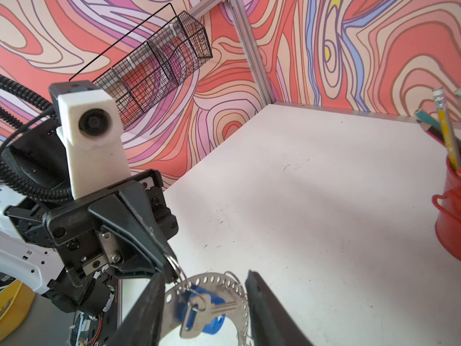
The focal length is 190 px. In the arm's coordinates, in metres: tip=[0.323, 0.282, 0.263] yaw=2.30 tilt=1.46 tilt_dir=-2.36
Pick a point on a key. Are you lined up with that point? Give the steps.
Key: at (209, 311)
Where the gripper would land if lowered straight down: (232, 315)
Gap right in the image ≈ -0.011 m
Gap up in the image ≈ 0.001 m
Image right, in the arm's axes = (cos(yaw), sin(yaw)) = (cos(2.30), sin(2.30)) = (-0.666, 0.746)
Image up, in the arm's axes = (-sin(yaw), cos(yaw)) = (-0.746, -0.666)
Move = gap right × image right + gap up × image up = -0.011 × (-0.666, 0.746) + 0.001 × (-0.746, -0.666) = (0.007, -0.009) m
Target = tip + move = (0.323, 0.282) + (0.007, -0.009) = (0.330, 0.273) m
Length of the move = √(0.007² + (-0.009)²) = 0.011 m
Lined up (within 0.02 m)? 0.011 < 0.02, so yes
